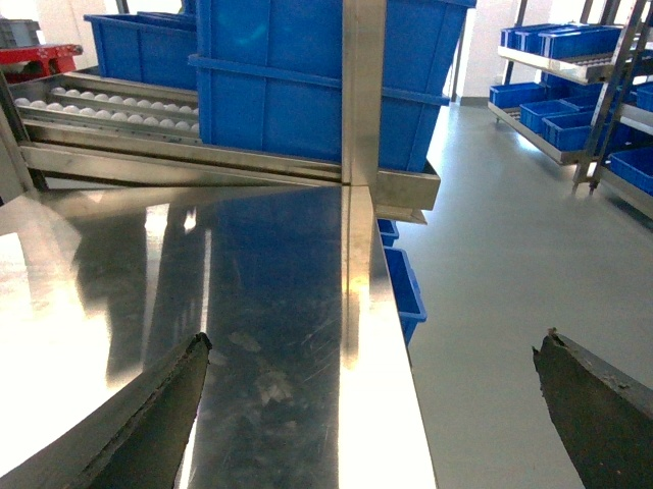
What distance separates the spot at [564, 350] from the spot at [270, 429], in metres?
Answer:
0.272 metres
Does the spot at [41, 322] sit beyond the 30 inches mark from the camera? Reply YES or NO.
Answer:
NO
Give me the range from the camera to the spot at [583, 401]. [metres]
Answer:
0.082 metres
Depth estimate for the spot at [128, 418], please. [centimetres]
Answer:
7.3 centimetres
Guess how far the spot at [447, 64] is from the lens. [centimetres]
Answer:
70.8 centimetres
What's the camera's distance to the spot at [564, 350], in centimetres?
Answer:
8.7 centimetres
